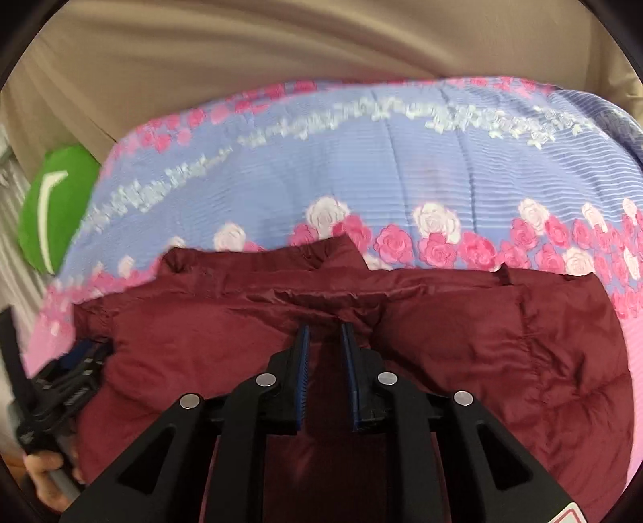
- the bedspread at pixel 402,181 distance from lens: 18.9 cm
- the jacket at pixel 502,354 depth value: 9.3 cm
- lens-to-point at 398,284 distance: 13.5 cm
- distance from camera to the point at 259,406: 6.4 cm
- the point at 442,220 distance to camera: 17.1 cm
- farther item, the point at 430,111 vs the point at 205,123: The point at 205,123
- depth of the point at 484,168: 17.7 cm
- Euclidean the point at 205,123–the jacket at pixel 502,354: 47.3 cm
